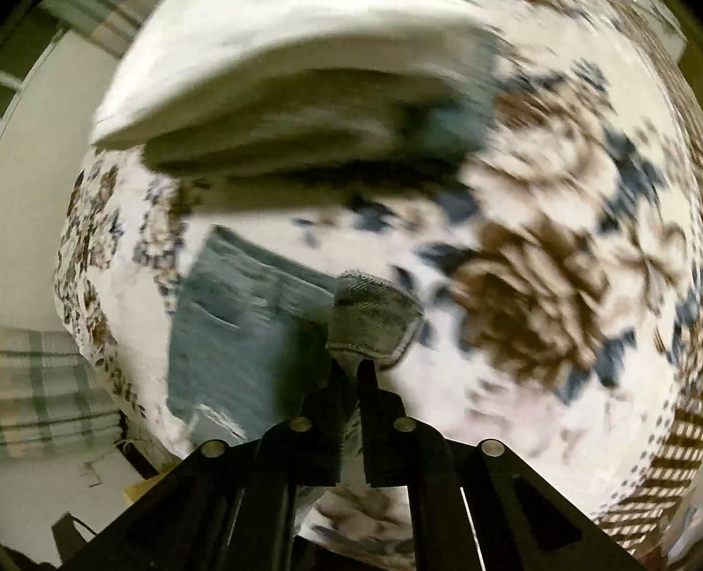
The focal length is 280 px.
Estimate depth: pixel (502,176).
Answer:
Approx. 0.180 m
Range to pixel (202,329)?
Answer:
Approx. 0.255 m
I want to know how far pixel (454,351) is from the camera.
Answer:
Approx. 0.188 m
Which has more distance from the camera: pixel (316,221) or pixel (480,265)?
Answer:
Pixel (316,221)
